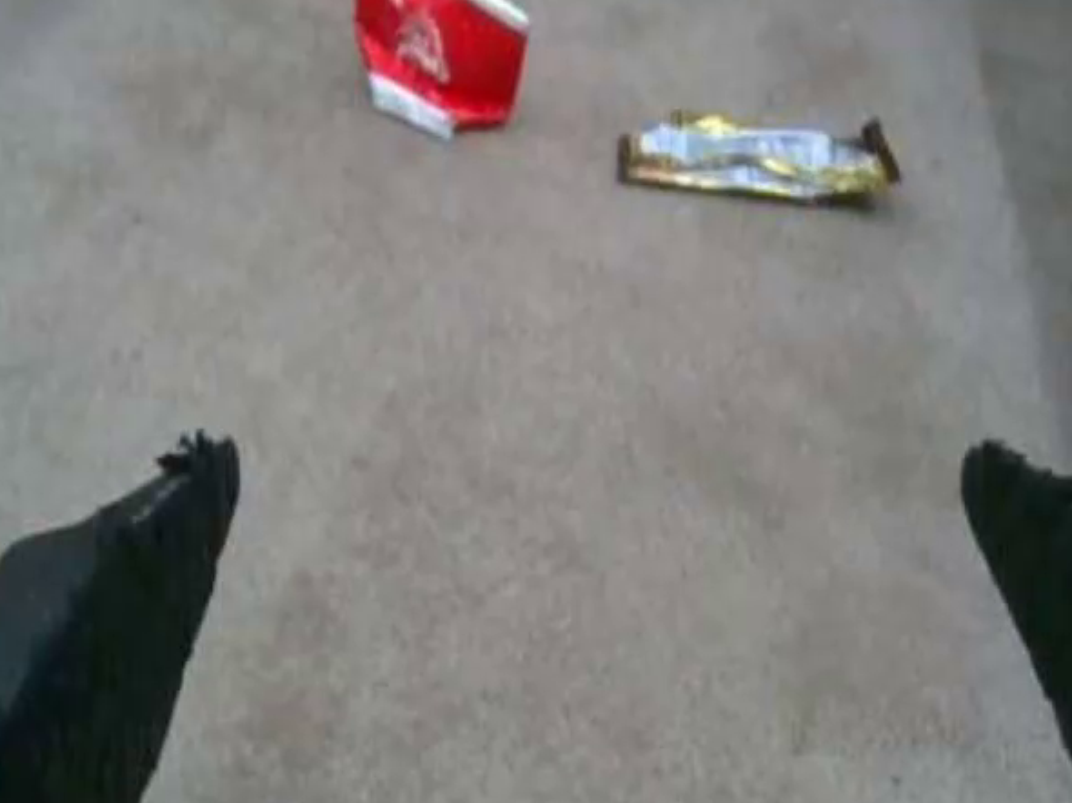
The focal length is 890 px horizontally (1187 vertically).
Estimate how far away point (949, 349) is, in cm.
55.8
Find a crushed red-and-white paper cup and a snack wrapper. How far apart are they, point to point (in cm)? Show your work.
Crushed red-and-white paper cup: at (440, 39), depth ≈ 64.8 cm
Snack wrapper: at (694, 151), depth ≈ 66.0 cm
Gap across the image ≈ 19.8 cm
Depth gap = 66.0 - 64.8 = 1.2 cm
Distance = √(gap across the image² + depth gap²) = √(19.8² + 1.2²) = 19.8 cm
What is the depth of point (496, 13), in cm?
61.9
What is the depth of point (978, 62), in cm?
80.8
